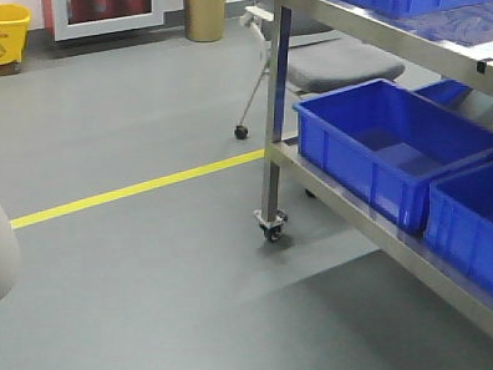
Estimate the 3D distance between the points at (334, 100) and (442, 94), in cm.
36.6
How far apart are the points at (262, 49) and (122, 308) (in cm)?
112.1
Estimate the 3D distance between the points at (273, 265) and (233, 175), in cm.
59.0
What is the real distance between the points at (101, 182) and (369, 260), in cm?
101.3
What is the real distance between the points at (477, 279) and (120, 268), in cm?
107.1
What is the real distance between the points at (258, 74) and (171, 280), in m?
0.913
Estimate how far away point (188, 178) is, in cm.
243.4
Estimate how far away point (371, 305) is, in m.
1.834
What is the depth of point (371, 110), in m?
1.957
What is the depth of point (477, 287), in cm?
132.3
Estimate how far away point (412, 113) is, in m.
1.824
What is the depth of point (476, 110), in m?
1.895
